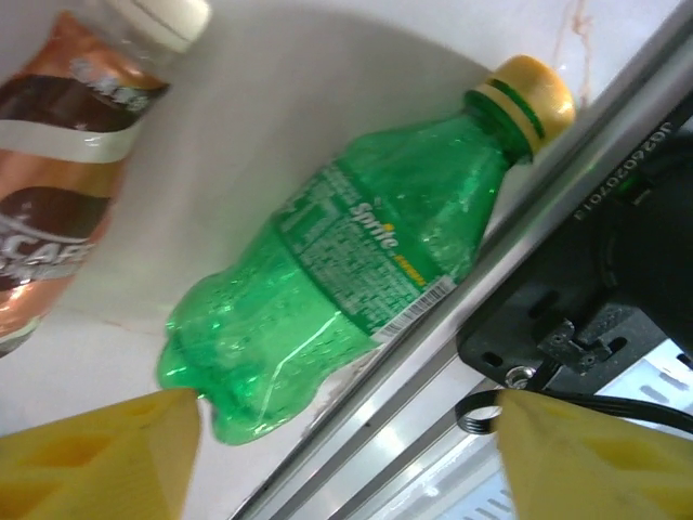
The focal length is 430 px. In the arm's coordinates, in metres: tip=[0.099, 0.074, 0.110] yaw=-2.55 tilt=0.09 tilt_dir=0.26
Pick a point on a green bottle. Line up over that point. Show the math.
Green bottle: pixel (357, 282)
Going straight down, the gripper lands at: (361, 318)
Gap right in the picture: about -0.001 m
Gap up in the picture: about 0.011 m
Picture right, in the arm's axes = (cos(yaw), sin(yaw)) = (cos(-2.55), sin(-2.55)) = (-0.830, -0.558)
Picture up, in the arm's axes = (-sin(yaw), cos(yaw)) = (0.558, -0.830)
Move = gap right * picture right + gap up * picture up = -0.001 * (-0.830, -0.558) + 0.011 * (0.558, -0.830) = (0.007, -0.009) m
Target = tip + move = (0.099, 0.074) + (0.007, -0.009) = (0.106, 0.065) m
Length of the move = sqrt(0.007^2 + (-0.009)^2) = 0.011 m
Already lined up (within 0.02 m)? 0.011 < 0.02, so yes
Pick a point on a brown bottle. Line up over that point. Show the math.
Brown bottle: pixel (60, 163)
Going straight down, the gripper lands at: (361, 318)
Gap right in the picture: about -0.096 m
Gap up in the picture: about 0.042 m
Picture right, in the arm's axes = (cos(yaw), sin(yaw)) = (cos(-2.55), sin(-2.55)) = (-0.830, -0.558)
Picture up, in the arm's axes = (-sin(yaw), cos(yaw)) = (0.558, -0.830)
Move = gap right * picture right + gap up * picture up = -0.096 * (-0.830, -0.558) + 0.042 * (0.558, -0.830) = (0.103, 0.019) m
Target = tip + move = (0.099, 0.074) + (0.103, 0.019) = (0.202, 0.093) m
Length of the move = sqrt(0.103^2 + 0.019^2) = 0.105 m
Already lined up (within 0.02 m)? 0.105 >= 0.02, so no
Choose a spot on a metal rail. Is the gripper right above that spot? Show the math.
Metal rail: pixel (563, 190)
Going straight down, the gripper lands at: (361, 318)
Gap right in the picture: about 0.078 m
Gap up in the picture: about 0.022 m
Picture right, in the arm's axes = (cos(yaw), sin(yaw)) = (cos(-2.55), sin(-2.55)) = (-0.830, -0.558)
Picture up, in the arm's axes = (-sin(yaw), cos(yaw)) = (0.558, -0.830)
Move = gap right * picture right + gap up * picture up = 0.078 * (-0.830, -0.558) + 0.022 * (0.558, -0.830) = (-0.052, -0.062) m
Target = tip + move = (0.099, 0.074) + (-0.052, -0.062) = (0.047, 0.012) m
Length of the move = sqrt((-0.052)^2 + (-0.062)^2) = 0.081 m
Lined up (within 0.02 m)? 0.081 >= 0.02, so no
